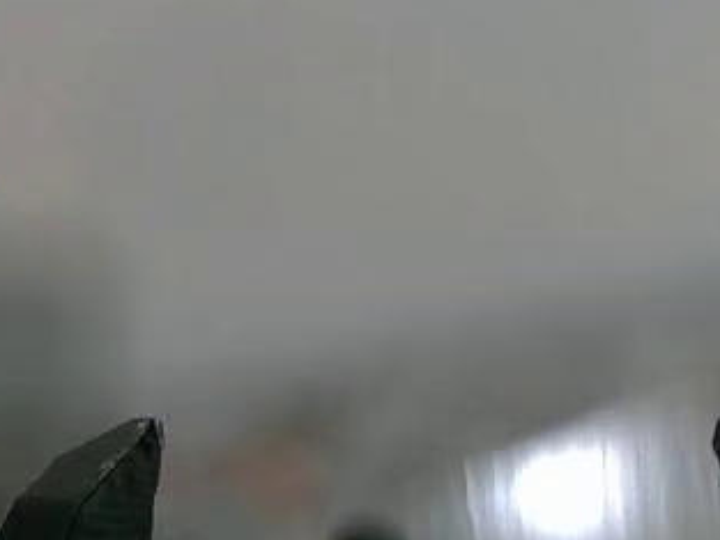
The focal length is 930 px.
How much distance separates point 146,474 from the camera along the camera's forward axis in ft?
0.354

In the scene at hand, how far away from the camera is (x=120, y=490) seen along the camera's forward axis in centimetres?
9.7

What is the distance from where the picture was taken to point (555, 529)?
0.588 meters

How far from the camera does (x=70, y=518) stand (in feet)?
0.270

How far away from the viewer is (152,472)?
4.34 inches

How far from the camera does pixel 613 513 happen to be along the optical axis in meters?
0.585

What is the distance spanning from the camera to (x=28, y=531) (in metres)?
0.081
